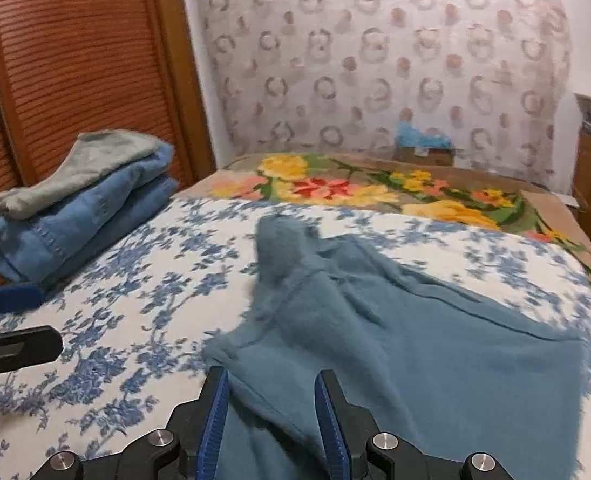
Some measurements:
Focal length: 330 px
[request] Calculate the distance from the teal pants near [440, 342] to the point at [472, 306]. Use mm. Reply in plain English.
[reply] Measured point to point, the teal pants near [440, 342] and the point at [472, 306] are 51 millimeters apart.
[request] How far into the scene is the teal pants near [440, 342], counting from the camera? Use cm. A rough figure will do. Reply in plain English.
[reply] The teal pants near [440, 342] has a depth from the camera of 20 centimeters.
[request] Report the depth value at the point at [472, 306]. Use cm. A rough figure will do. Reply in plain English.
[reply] Along the camera's viewing axis, the point at [472, 306] is 23 centimeters out.
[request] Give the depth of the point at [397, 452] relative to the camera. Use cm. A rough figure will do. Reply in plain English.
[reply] The point at [397, 452] is at a depth of 7 centimeters.
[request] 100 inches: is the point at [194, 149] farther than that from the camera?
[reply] No.
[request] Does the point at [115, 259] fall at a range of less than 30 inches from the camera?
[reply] Yes.
